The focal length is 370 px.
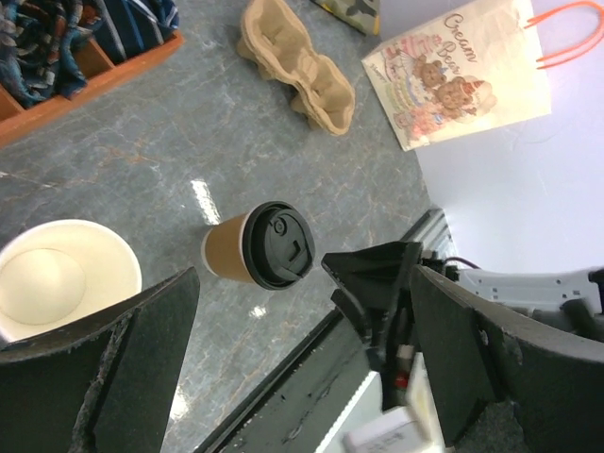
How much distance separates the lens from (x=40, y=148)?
0.313 m

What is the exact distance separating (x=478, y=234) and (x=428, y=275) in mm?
854

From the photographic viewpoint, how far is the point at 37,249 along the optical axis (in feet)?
0.963

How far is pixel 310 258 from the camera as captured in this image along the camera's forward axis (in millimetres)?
383

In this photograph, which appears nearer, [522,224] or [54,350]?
[54,350]

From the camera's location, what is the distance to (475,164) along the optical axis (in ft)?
2.694

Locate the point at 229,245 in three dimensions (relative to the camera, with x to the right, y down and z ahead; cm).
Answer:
(-7.7, 1.8, 36.8)

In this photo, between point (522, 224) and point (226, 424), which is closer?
point (226, 424)

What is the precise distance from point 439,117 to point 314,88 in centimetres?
27.8

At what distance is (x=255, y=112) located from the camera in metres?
0.498

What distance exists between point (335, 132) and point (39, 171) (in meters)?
0.368

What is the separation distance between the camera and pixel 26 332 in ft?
0.870

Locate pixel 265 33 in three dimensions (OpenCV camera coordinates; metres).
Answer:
(-0.056, -0.263, 0.497)

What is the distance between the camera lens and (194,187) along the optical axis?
0.419 meters

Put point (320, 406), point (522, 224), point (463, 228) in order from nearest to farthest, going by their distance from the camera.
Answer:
point (320, 406), point (522, 224), point (463, 228)

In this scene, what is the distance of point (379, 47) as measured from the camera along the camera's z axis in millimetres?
698

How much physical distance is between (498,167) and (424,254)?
25.21 inches
